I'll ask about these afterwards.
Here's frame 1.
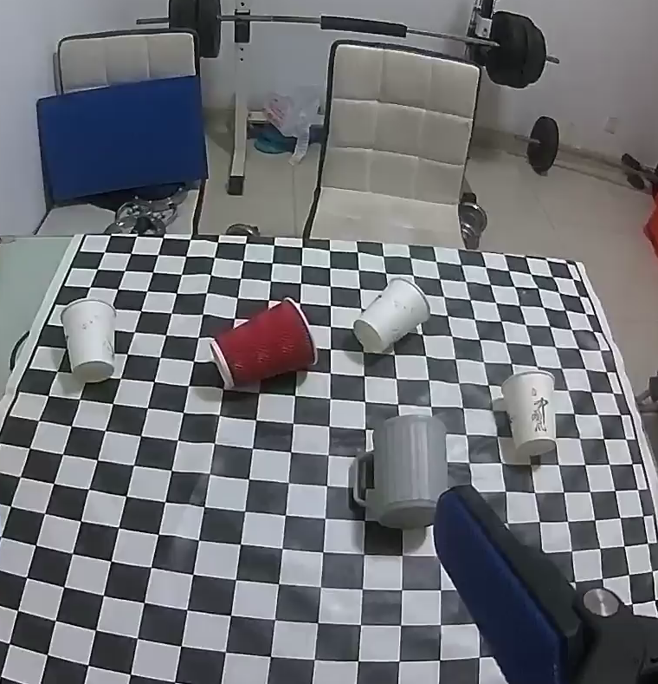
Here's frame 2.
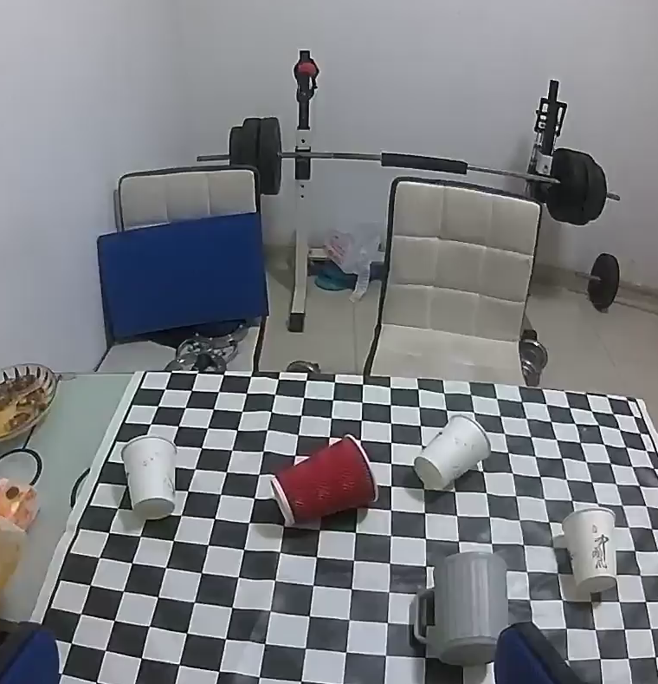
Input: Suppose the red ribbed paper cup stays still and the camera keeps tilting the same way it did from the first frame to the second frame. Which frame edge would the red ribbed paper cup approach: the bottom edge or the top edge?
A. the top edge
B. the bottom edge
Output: B. the bottom edge
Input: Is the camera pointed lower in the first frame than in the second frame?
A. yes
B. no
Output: A. yes
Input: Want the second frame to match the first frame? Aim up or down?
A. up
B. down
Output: B. down
